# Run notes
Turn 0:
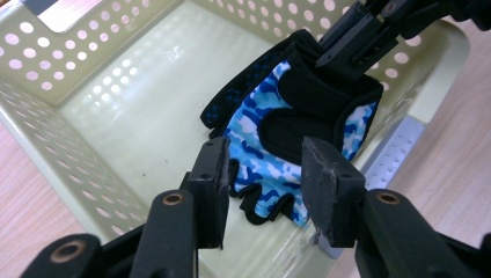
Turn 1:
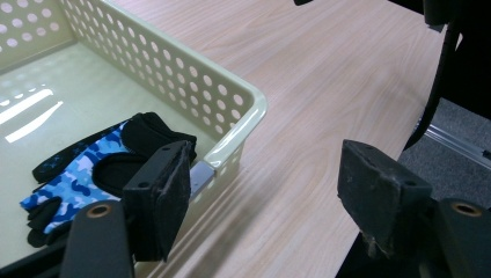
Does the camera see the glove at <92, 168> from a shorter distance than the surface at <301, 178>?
Yes

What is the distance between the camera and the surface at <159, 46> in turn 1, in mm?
Approx. 212 millimetres

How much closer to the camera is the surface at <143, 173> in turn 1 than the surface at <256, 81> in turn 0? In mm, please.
97 millimetres

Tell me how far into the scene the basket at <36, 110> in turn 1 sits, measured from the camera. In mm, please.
Approx. 243 millimetres

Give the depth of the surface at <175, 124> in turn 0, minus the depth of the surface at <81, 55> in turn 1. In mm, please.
-60 millimetres

